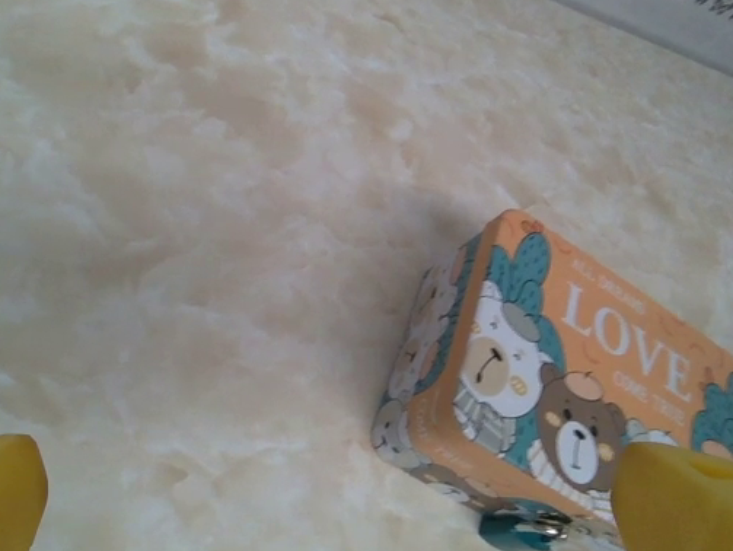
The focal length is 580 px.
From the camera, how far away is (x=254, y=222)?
308mm

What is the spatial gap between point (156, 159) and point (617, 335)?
254 millimetres

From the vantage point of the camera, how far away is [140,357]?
25.2 centimetres

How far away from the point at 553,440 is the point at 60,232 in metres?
0.239

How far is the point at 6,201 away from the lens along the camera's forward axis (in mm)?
249

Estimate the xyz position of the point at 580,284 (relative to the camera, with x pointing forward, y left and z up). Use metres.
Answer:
(0.301, -0.109, -0.005)

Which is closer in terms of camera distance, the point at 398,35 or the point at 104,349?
the point at 104,349

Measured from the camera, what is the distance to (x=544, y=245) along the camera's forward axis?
299mm

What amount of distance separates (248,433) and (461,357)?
0.102 metres

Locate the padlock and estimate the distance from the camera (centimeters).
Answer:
[518,531], 28.0 centimeters

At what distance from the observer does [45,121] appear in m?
0.273

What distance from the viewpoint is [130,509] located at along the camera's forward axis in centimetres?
22.7

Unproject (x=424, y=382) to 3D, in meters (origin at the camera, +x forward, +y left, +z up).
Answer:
(0.267, -0.026, -0.049)

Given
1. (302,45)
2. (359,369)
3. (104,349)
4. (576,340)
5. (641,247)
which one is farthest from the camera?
(641,247)

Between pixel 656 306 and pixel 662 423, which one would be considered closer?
pixel 662 423

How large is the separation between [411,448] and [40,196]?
0.686 ft

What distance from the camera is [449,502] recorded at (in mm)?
298

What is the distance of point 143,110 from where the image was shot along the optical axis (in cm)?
30.3
